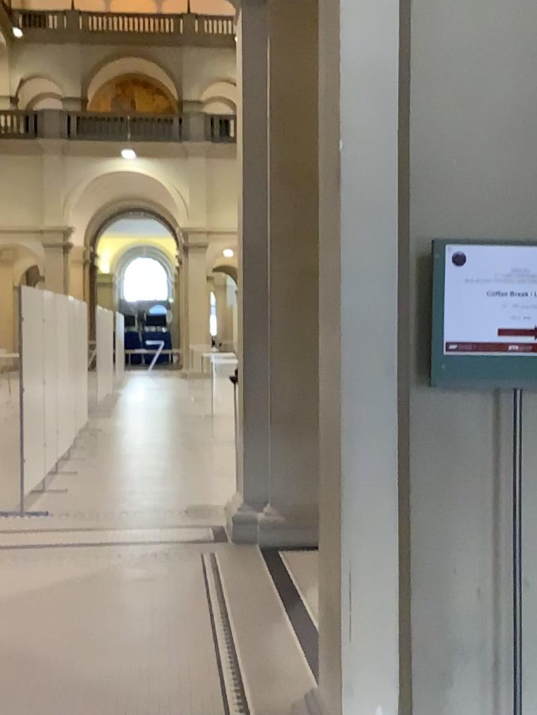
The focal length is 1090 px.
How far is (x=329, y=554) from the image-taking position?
3.41m

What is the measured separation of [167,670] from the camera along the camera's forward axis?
471 centimetres

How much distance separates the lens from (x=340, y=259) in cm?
335

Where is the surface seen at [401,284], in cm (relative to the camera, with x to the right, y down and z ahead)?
(39, -22, 324)

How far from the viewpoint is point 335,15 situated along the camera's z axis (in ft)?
11.0

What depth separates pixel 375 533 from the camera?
333cm

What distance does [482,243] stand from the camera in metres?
3.16

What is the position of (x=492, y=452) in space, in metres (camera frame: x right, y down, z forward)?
(0.65, 0.28, 3.17)

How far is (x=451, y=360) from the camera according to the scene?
117 inches

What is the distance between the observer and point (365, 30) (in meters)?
3.30

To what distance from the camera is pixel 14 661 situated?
475cm

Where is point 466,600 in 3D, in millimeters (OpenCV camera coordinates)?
(587, 715, 3232)
